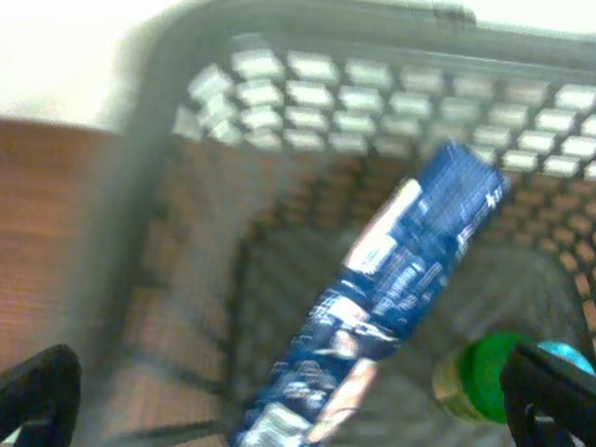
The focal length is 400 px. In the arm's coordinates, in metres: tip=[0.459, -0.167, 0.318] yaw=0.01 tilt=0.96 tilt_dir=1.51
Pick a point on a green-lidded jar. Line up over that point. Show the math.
Green-lidded jar: at (467, 389)
Going straight down, the gripper lands at: (271, 415)
Offset right in the picture ≈ 0.150 m
Offset up in the picture ≈ 0.020 m
Picture right, in the arm's axes = (cos(yaw), sin(yaw)) = (cos(0.01), sin(0.01)) = (1.000, 0.010)
Picture up, in the arm's axes = (-sin(yaw), cos(yaw)) = (-0.010, 1.000)
Move = offset right * picture right + offset up * picture up = 0.150 * (1.000, 0.010) + 0.020 * (-0.010, 1.000) = (0.150, 0.022) m
Goal = tip + move = (0.459, -0.167) + (0.150, 0.022) = (0.609, -0.145) m
Distance to move = sqrt(0.150^2 + 0.022^2) = 0.152 m
Lined up to begin with (within 0.02 m)? 0.152 >= 0.02, so no
